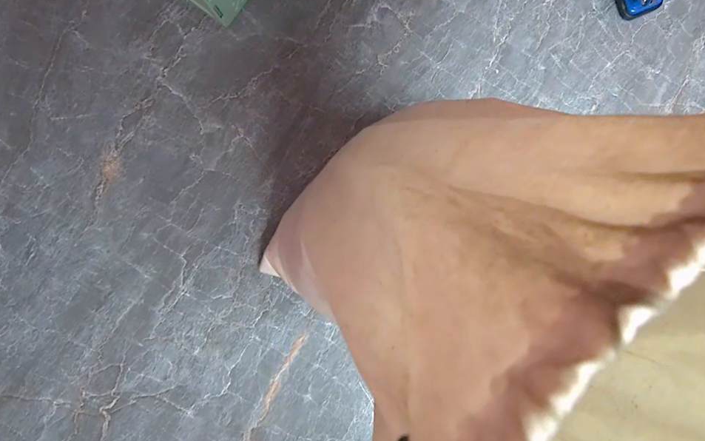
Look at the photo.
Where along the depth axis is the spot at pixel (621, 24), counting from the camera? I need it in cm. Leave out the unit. 35.9
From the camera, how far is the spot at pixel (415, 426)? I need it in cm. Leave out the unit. 9.0
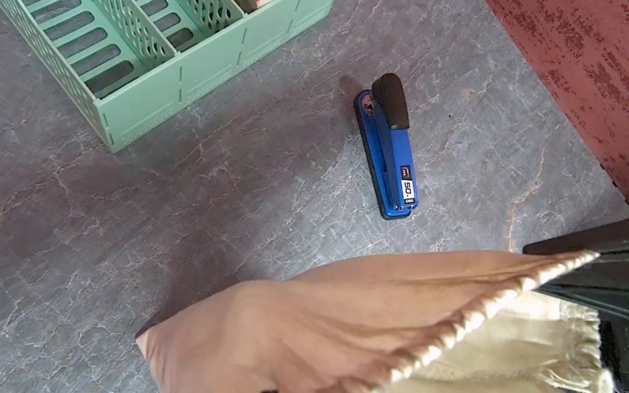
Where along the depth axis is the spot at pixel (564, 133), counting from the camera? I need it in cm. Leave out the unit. 60.8
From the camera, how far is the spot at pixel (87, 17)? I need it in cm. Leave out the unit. 40.8
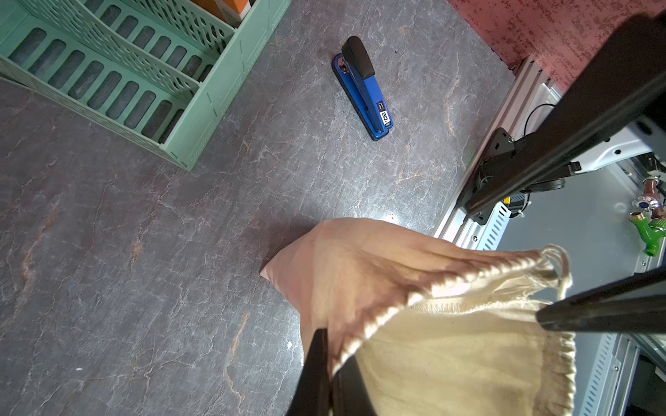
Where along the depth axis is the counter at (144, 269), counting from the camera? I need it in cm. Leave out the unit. 31.1
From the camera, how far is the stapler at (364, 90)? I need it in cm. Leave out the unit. 38.7
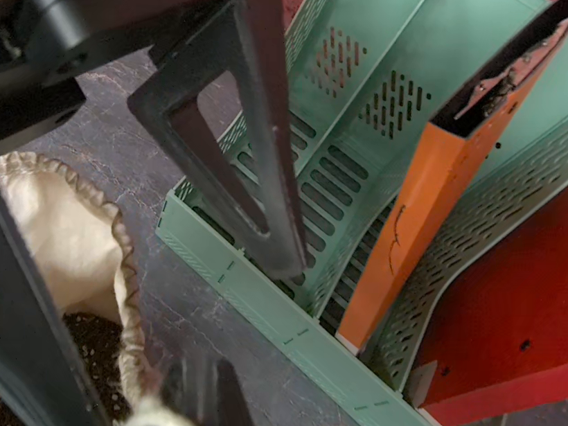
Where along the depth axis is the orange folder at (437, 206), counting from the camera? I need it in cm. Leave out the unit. 29.1
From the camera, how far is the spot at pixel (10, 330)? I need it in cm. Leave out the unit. 7.4
